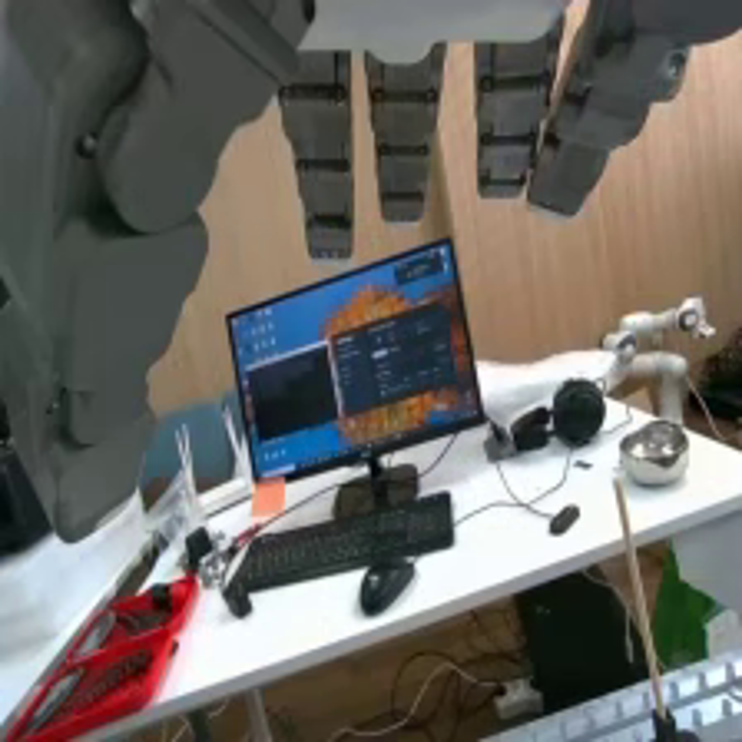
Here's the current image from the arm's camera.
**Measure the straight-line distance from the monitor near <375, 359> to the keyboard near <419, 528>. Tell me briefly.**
Around 310 mm, point to point.

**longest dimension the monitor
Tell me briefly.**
537 mm.

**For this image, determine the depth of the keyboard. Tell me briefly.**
Somewhere near 854 mm.

